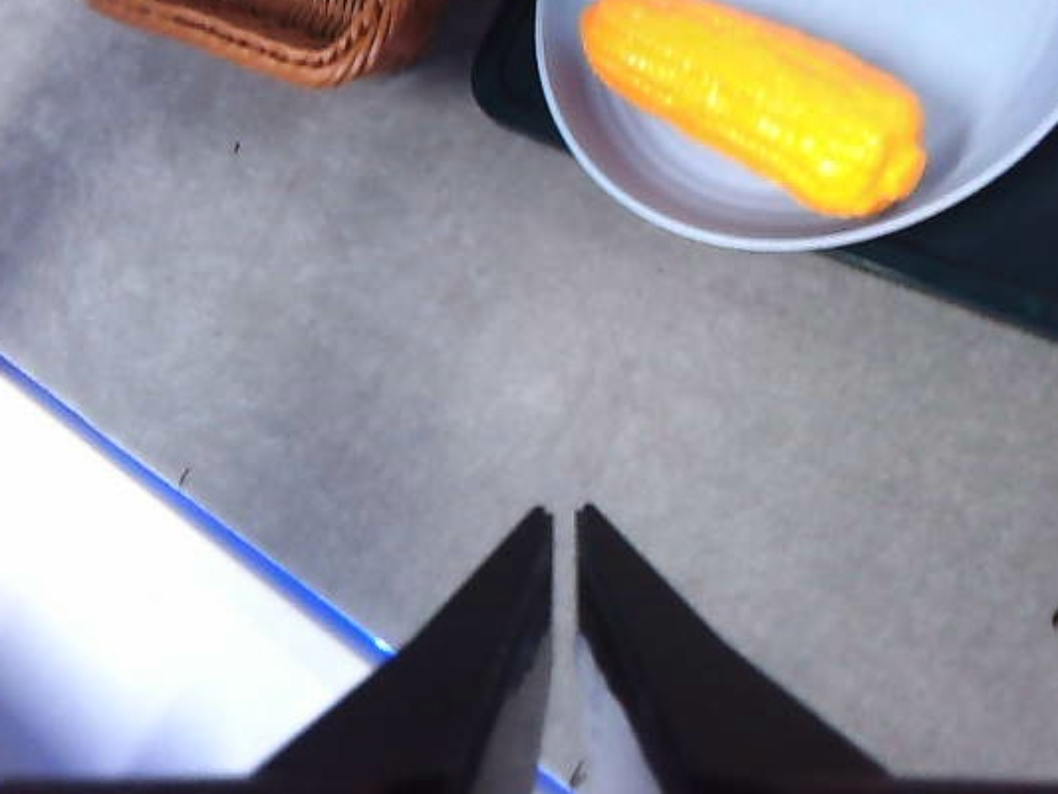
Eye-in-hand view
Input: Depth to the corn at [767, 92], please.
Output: About 28.3 cm.
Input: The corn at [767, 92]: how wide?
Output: Around 4.5 cm, I'd say.
